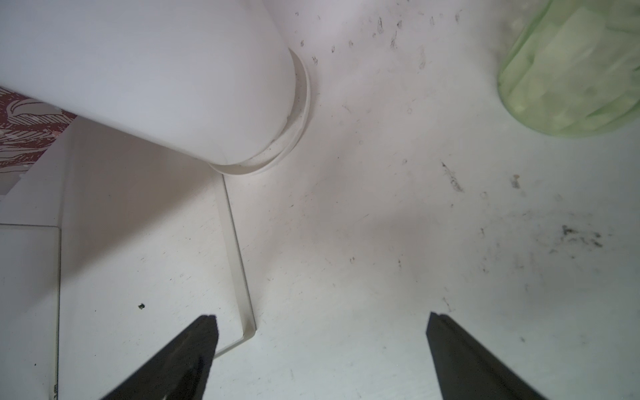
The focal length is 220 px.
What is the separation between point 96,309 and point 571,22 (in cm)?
43.6

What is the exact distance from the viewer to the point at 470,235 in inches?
5.47

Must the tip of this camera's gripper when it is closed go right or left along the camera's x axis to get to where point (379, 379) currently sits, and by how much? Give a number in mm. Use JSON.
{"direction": "right", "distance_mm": 37}

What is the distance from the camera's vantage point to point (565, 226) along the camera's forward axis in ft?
0.405

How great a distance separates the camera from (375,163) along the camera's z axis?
16.8 cm

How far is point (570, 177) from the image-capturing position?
126 mm

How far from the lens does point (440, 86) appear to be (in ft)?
0.525

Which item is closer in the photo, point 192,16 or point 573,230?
point 192,16

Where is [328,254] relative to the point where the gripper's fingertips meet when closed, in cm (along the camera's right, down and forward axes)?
(0.5, -1.1, 7.4)

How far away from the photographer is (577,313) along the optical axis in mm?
116

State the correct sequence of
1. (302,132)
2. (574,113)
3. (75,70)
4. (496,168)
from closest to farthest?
(75,70) < (574,113) < (496,168) < (302,132)

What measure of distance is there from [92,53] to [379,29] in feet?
0.614

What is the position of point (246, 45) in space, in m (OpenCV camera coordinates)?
(-0.038, -0.073, 0.114)

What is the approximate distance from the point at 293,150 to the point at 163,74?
11.2cm

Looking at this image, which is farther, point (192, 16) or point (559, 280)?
point (559, 280)

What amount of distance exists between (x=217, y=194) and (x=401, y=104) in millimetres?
180

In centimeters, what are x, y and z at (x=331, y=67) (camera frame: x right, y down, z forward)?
(0.9, -10.7, 19.6)

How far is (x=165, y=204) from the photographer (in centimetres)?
24.3

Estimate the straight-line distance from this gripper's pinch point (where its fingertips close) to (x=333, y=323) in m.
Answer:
0.073

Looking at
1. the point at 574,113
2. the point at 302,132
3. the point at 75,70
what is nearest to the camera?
the point at 75,70

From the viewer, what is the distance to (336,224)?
0.171 meters

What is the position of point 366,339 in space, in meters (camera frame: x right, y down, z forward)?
(0.030, 0.088, 0.150)

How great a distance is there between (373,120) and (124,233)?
298 mm

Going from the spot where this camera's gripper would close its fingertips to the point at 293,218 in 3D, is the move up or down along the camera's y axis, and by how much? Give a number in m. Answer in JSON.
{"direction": "up", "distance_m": 0.035}

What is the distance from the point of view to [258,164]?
187 mm

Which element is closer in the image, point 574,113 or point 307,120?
point 574,113

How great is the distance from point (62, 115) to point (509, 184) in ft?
2.052
